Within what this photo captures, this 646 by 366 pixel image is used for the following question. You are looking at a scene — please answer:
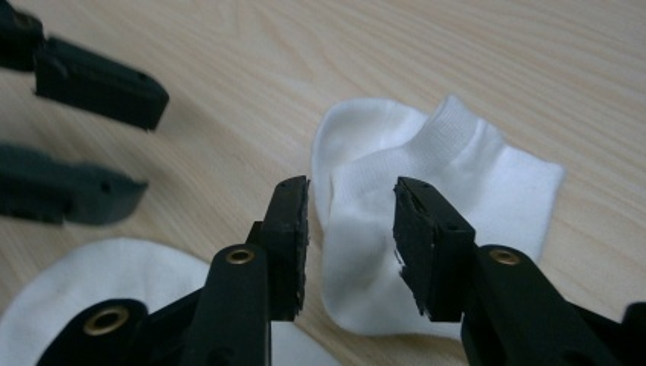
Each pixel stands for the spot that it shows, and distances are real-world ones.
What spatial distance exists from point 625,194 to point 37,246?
251 mm

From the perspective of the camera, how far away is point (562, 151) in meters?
0.153

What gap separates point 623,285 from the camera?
125mm

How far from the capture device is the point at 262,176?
150 millimetres

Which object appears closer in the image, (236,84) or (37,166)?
(37,166)

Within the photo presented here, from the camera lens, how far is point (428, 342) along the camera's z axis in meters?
0.110

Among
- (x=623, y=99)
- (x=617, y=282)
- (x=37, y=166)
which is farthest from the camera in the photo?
(x=623, y=99)

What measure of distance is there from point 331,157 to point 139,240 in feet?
0.290

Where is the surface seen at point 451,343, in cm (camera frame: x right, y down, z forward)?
(4.2, 5.3, 10.8)

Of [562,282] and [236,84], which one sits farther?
[236,84]

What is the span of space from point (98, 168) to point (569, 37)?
241 mm

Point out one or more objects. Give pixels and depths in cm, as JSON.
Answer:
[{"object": "folded sock", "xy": [480, 192], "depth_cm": 10.6}]

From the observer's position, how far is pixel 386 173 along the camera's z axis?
10.7cm

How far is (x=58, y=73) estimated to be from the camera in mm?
113

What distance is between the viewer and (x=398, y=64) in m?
0.181

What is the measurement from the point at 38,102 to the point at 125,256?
0.356ft

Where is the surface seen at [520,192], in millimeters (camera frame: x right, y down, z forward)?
(65, 3, 108)

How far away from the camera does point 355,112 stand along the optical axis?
0.122 m
